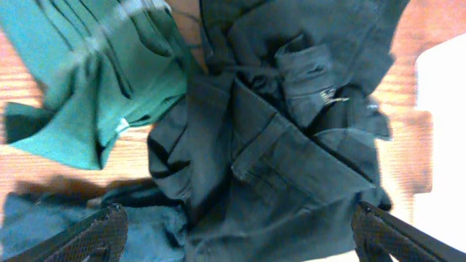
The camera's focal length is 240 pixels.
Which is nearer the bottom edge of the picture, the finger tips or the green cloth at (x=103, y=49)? The finger tips are nearer the bottom of the picture than the green cloth at (x=103, y=49).
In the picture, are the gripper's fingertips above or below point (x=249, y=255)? In the picture, the gripper's fingertips are above point (x=249, y=255).
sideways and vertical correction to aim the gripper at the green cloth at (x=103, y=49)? Relative to where the gripper currently aims, the green cloth lies 10.9 cm to the left and 4.8 cm up.
